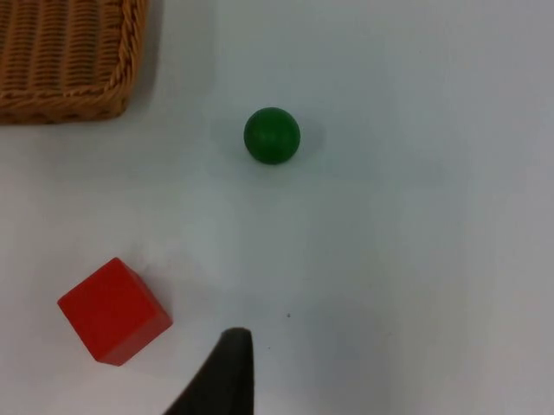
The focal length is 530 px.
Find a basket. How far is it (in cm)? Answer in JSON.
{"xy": [112, 94], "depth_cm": 37.4}
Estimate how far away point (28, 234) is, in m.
0.411
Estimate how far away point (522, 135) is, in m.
0.433
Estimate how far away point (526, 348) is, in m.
0.376
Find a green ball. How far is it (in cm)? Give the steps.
Location: (272, 135)
Opposite edges: (243, 136), (300, 136)
Size in the image = 300 - 243 = 57 px
True size: about 4.4 cm
Distance from the camera = focal length * true size / size in the image = 530 * 4.4 / 57 = 40.9 cm
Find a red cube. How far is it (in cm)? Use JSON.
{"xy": [114, 311], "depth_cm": 34.1}
